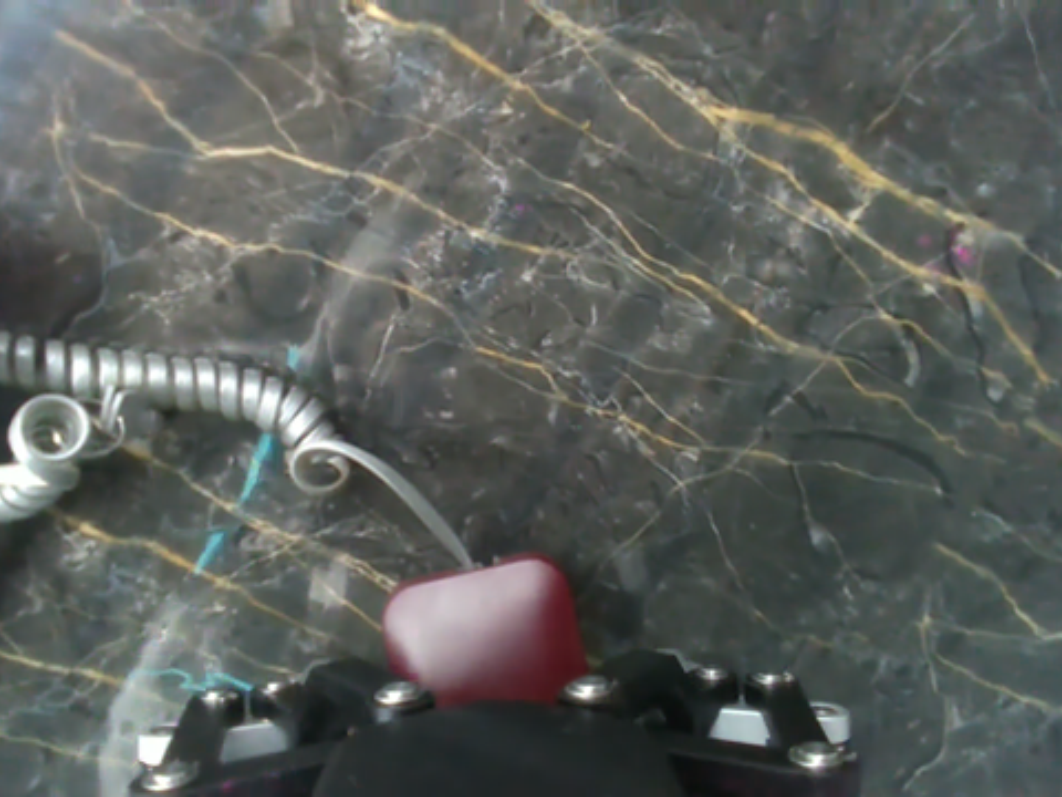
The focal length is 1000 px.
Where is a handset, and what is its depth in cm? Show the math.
Position in the image: (485, 632)
Edge pixels: (391, 659), (576, 619)
Apparent span = √((576 - 391)² + (659 - 619)²) = 189 px
Actual span ≈ 4.6 cm
Depth = focal length × actual span / apparent span = 1000 × 4.6 / 189 = 24.3 cm
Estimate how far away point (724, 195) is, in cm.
24.9
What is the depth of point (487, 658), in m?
0.239
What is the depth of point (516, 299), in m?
0.249
